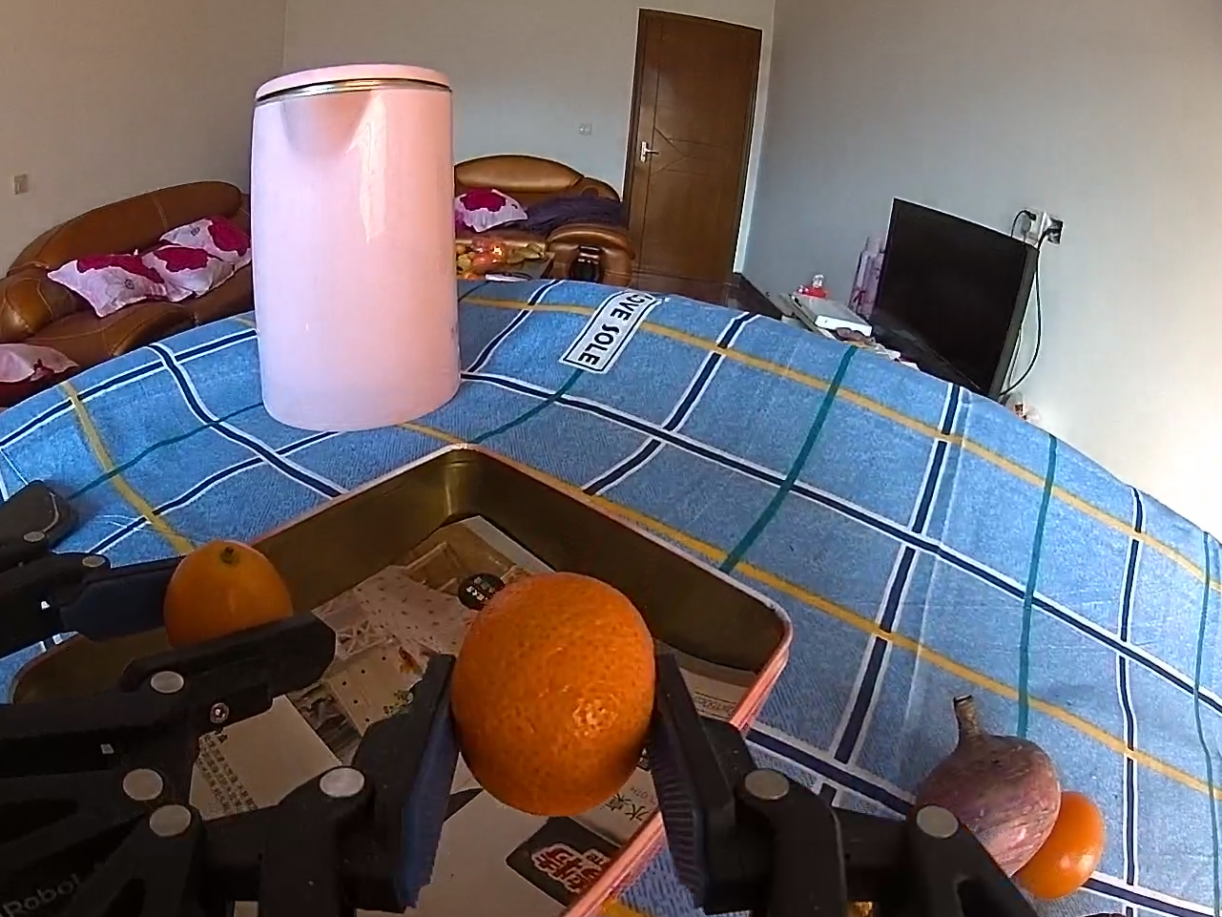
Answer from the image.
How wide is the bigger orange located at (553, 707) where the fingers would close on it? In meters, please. 0.035 metres.
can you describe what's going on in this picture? a black gripper is holding an orange fruit over a shallow tray on a cloth-covered table, and a second gripper on the left has a smaller orange fruit. a pink kettle stands behind the tray, and a purplish bulb-shaped item sits off to the right. in the background there's a living room with brown sofas, a wooden door and a black tv.
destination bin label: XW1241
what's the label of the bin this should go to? XW1241
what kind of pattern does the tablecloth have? plaid, with crossing lines on blue
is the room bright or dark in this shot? fairly bright
